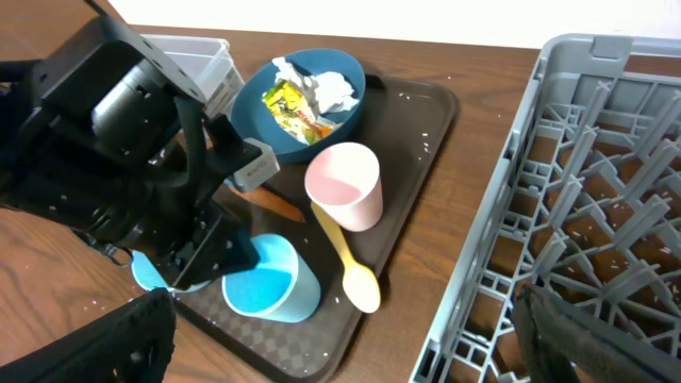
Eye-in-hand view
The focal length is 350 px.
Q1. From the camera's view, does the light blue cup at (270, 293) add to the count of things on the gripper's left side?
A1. yes

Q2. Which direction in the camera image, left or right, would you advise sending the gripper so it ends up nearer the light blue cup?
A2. left

